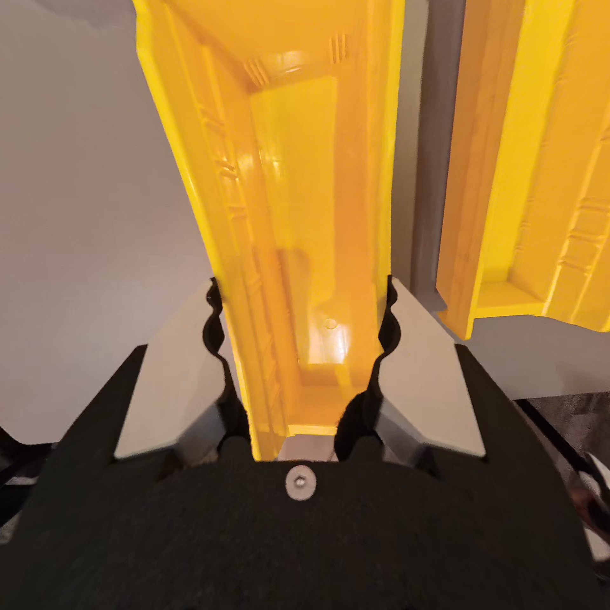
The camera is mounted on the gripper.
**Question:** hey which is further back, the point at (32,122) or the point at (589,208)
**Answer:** Looks like the point at (32,122).

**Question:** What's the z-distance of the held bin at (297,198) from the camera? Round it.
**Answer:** It's 21 centimeters away.

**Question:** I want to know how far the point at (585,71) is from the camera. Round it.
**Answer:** It's roughly 19 centimeters from the lens.

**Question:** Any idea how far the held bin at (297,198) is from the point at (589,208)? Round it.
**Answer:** Around 23 centimeters, point to point.

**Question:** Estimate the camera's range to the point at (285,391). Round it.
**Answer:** Close to 23 centimeters.

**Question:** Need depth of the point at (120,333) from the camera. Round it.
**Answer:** Roughly 37 centimeters from the viewpoint.

